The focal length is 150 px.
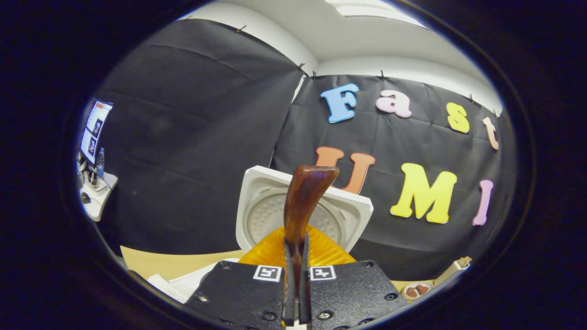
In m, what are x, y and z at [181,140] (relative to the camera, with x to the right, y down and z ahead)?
(-0.641, -0.170, 0.631)

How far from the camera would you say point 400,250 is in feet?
1.546

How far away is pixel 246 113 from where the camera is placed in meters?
0.922

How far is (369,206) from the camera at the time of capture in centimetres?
19.7

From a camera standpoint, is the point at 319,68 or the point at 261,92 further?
the point at 319,68

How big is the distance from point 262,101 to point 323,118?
0.463 m

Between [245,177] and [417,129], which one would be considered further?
[417,129]

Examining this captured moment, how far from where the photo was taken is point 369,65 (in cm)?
123.9

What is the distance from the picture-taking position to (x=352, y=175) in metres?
0.735

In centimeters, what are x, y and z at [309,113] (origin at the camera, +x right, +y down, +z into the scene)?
(10.6, -42.8, 96.5)

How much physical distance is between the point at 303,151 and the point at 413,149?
670mm

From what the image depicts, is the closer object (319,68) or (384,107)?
(384,107)

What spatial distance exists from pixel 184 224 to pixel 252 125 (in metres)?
0.896

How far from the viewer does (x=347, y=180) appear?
74.2 centimetres

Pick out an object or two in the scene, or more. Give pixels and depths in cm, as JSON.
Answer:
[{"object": "wooden spoon", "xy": [303, 197], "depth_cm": 9.3}]

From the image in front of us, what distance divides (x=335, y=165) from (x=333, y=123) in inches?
12.67

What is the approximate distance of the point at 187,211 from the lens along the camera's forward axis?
697mm

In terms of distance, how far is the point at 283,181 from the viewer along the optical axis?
0.229 metres
